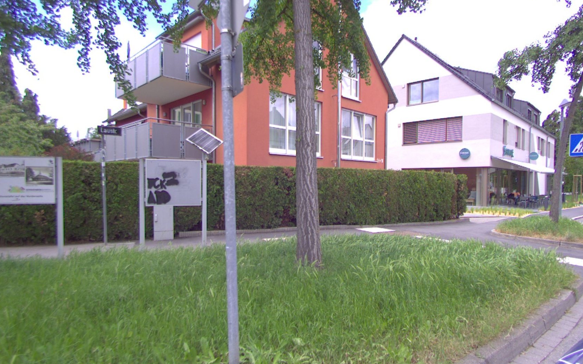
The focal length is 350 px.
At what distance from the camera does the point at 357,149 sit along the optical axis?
17.0m

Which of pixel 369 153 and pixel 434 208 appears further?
pixel 369 153

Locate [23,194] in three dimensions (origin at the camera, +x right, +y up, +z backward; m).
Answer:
(-4.45, -0.19, -5.76)

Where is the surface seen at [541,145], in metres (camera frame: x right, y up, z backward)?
(25.88, 3.65, -35.70)

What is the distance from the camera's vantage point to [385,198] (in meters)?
11.3

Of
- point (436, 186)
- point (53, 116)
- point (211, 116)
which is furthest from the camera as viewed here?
point (53, 116)

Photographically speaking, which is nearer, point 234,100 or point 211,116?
point 234,100

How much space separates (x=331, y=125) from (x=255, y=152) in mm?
4318

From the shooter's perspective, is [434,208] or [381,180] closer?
[381,180]

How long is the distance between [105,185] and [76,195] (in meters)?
0.78

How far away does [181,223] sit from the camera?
9123 mm

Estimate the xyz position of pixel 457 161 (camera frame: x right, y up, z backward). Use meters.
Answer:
(11.79, 1.37, -24.52)

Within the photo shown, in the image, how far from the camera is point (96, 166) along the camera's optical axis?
845 centimetres

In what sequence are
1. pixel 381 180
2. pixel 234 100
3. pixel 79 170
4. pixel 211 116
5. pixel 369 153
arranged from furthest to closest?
pixel 369 153, pixel 211 116, pixel 381 180, pixel 79 170, pixel 234 100

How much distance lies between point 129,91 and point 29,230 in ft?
18.5

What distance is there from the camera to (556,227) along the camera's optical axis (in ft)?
31.9

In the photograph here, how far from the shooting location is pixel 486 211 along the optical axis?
19507mm

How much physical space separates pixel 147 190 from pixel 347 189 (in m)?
6.25

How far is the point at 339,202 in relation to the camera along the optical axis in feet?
34.9

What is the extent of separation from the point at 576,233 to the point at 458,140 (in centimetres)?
1665

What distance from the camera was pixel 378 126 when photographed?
1763 cm

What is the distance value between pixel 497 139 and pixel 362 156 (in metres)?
12.9

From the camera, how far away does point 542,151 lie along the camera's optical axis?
3525 centimetres
